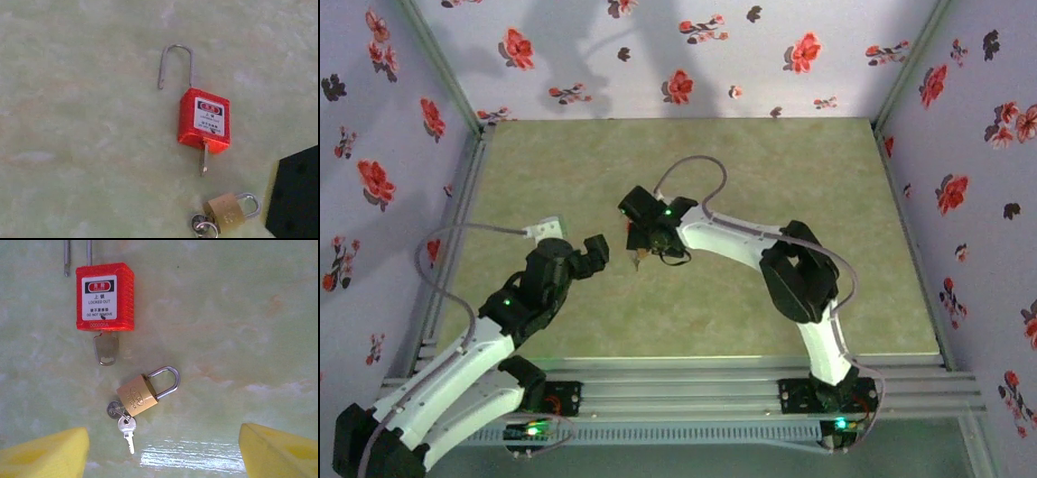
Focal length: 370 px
the red padlock at (203,117) L-R distance from jaws = 0.060 m to the right
tool tip to the red padlock at (203,117) along axis = 0.183 m
